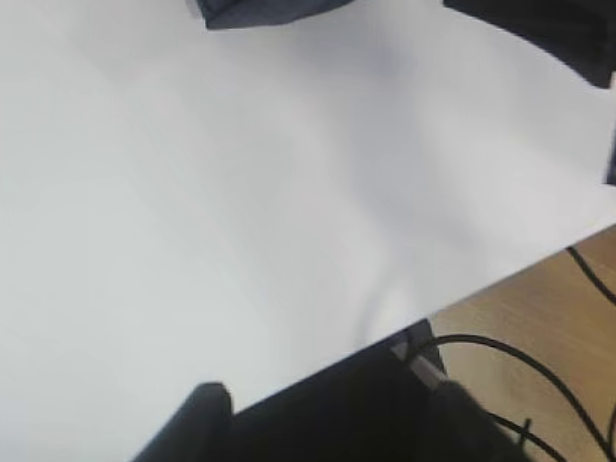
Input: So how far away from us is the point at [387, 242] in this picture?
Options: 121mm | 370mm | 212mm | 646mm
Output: 370mm
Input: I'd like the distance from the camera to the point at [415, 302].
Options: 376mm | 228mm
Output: 376mm
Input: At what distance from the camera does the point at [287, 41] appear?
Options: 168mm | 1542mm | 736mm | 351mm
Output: 351mm
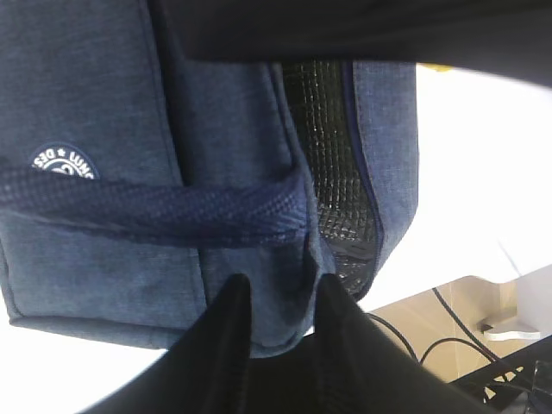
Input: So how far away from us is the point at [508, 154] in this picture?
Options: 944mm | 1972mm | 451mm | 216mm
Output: 451mm
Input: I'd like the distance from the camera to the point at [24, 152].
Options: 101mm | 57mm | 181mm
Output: 181mm
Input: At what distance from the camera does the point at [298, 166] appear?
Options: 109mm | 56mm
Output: 109mm
